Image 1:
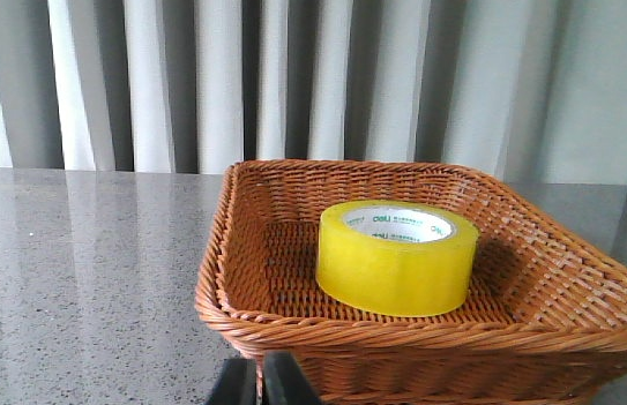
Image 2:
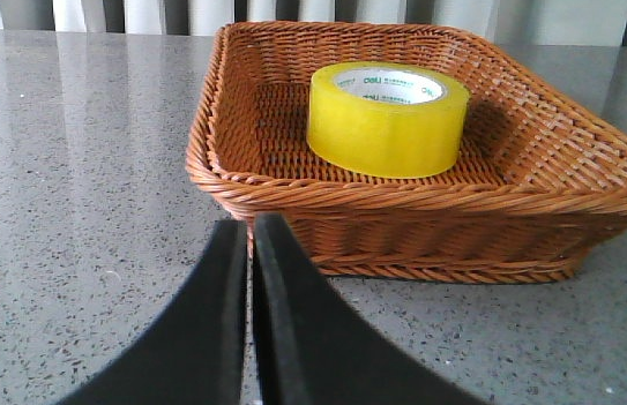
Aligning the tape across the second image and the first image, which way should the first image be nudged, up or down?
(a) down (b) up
b
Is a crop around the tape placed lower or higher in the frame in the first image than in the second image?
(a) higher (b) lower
b
